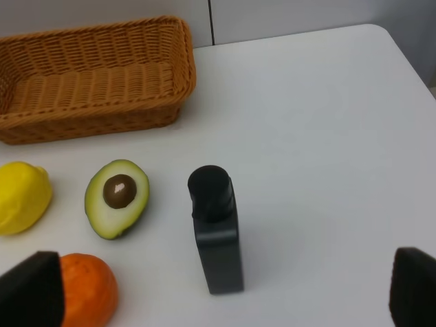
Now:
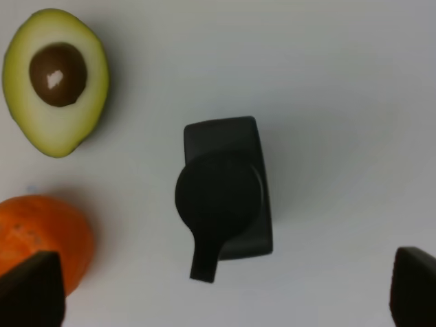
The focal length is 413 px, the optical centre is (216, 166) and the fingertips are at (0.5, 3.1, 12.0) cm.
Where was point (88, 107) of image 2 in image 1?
[132, 210]
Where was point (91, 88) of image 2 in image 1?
[136, 200]
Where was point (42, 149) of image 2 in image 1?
[98, 233]
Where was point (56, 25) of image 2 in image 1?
[123, 166]
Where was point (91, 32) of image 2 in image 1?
[142, 172]
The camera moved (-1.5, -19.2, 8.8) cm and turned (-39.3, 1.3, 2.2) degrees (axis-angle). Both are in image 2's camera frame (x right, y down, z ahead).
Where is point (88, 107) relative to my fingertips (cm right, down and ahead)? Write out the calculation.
Same point in image 1: (132, 210)
Lens distortion: small
With the camera's turn undone = (132, 210) rotated by (39.3, -1.3, -2.2) degrees = (101, -100)
Disparity in y = -100 − 107 = -207 px
Pixels from centre = -100 − 166 = -266 px
Depth = (focal length × move down − pixels from centre × move ahead) ÷ disparity = (413 × (-19.2) − (-266) × 8.8) ÷ (-207) = (-7929.6 − (-2340.8)) ÷ (-207) = -5588.8 ÷ (-207) = 27.0 cm
Right of the camera = (x − centre x) × depth ÷ focal length = (88 − 216) × 27.0 ÷ 413 = -8.4 cm
Down from the camera = (y − centre y) × depth ÷ focal length = (107 − 166) × 27.0 ÷ 413 = -3.9 cm
Offset = (right, down, depth) − fingertips = (-8.4, -3.9, 27.0) − (0.5, 3.1, 12.0) = (-8.9, -7.0, 15.0) cm
Between the fingers? no
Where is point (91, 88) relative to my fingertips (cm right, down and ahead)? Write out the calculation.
Same point in image 1: (136, 200)
Lens distortion: small
With the camera's turn undone = (136, 200) rotated by (39.3, -1.3, -2.2) degrees = (103, -115)
Disparity in y = -115 − 88 = -203 px
Pixels from centre = -115 − 166 = -281 px
Depth = (focal length × move down − pixels from centre × move ahead) ÷ disparity = (413 × (-19.2) − (-281) × 8.8) ÷ (-203) = (-7929.6 − (-2472.8)) ÷ (-203) = -5456.8 ÷ (-203) = 26.9 cm
Right of the camera = (x − centre x) × depth ÷ focal length = (91 − 216) × 26.9 ÷ 413 = -8.1 cm
Down from the camera = (y − centre y) × depth ÷ focal length = (88 − 166) × 26.9 ÷ 413 = -5.1 cm
Offset = (right, down, depth) − fingertips = (-8.1, -5.1, 26.9) − (0.5, 3.1, 12.0) = (-8.6, -8.2, 14.9) cm
Between the fingers? no
